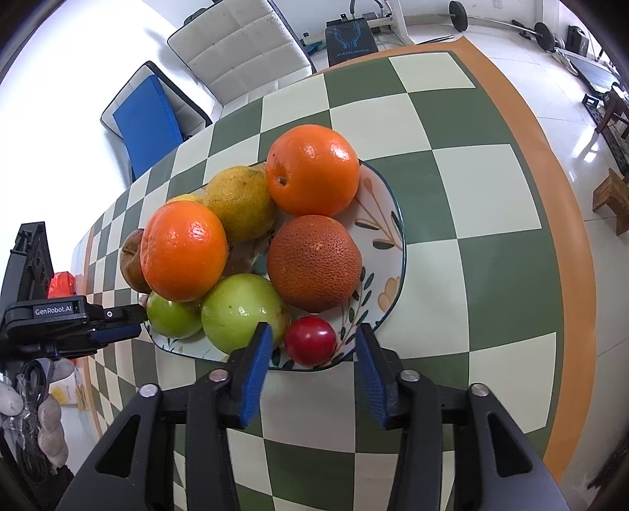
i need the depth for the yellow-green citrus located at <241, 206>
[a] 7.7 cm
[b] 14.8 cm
[b] 14.8 cm
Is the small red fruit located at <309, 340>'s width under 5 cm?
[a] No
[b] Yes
[b] Yes
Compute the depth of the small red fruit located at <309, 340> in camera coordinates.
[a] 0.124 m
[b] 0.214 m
[a] 0.124 m
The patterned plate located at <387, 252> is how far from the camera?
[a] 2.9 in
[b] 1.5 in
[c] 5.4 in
[c] 5.4 in
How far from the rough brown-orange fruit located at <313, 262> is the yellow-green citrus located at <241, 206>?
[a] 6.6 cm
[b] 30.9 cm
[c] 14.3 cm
[a] 6.6 cm
